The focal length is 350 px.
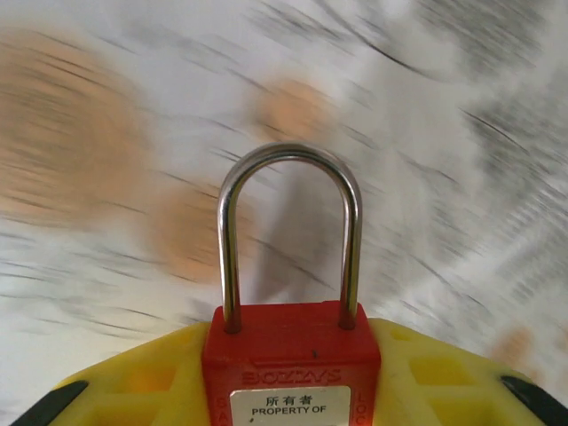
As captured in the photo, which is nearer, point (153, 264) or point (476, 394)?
point (476, 394)

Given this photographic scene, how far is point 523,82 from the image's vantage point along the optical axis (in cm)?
12.3

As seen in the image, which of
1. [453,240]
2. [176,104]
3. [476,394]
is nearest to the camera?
[476,394]

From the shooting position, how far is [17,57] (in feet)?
0.215

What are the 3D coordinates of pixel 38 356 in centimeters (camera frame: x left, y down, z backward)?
(6.1, 3.5, -8.4)

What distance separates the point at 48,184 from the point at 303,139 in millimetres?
62

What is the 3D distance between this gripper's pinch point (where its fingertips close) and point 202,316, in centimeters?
2.7

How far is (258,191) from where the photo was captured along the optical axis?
3.71 inches

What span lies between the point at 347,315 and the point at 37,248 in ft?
0.237

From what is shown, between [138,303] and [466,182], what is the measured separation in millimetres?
117

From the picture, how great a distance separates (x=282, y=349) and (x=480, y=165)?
0.331 ft

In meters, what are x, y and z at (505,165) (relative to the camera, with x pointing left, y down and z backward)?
(-0.085, -0.019, -0.133)

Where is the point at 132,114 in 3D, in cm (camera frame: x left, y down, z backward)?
(3.4, -2.2, -7.6)

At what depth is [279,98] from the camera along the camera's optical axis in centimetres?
8.9

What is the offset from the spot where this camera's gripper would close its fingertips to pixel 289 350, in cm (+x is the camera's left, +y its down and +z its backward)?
(0.1, -0.5, 1.9)

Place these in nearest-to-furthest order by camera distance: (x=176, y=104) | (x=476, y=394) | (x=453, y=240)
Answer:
(x=476, y=394)
(x=176, y=104)
(x=453, y=240)

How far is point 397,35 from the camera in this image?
0.318ft

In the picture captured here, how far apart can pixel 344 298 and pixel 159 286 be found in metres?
0.048

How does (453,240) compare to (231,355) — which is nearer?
(231,355)

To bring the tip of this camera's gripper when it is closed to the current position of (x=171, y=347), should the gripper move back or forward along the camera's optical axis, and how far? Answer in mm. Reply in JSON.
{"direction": "back", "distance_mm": 17}

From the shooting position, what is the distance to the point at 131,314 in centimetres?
9.0

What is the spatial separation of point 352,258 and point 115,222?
0.185 feet

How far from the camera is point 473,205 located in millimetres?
132

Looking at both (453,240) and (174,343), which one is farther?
(453,240)

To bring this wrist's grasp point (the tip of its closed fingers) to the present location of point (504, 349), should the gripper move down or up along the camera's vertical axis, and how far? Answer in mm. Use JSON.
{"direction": "down", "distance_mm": 36}

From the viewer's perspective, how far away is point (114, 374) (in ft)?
0.221

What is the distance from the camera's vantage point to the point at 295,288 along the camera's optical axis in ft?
0.359
